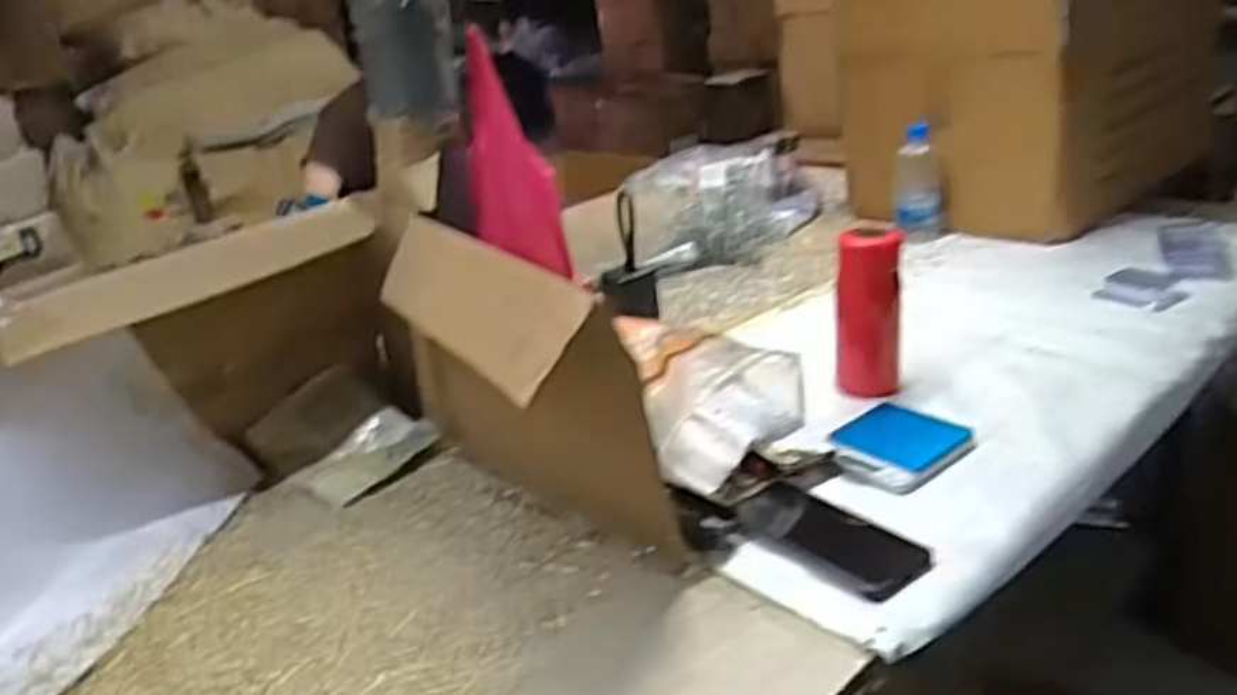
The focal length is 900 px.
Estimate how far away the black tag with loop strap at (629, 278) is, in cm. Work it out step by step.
Edge pixels: (623, 189), (629, 316)
Physical size ≈ 15.0 cm
Size in pixels = √((629 − 623)² + (316 − 189)²) = 127 px
Distance = focal length × physical size ÷ size in pixels = 900 × 15.0 ÷ 127 = 106.3 cm
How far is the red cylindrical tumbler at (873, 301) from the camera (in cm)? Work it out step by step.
Edge pixels: (870, 224), (865, 399)
Physical size ≈ 19.0 cm
Size in pixels = √((870 − 865)² + (399 − 224)²) = 175 px
Distance = focal length × physical size ÷ size in pixels = 900 × 19.0 ÷ 175 = 97.7 cm
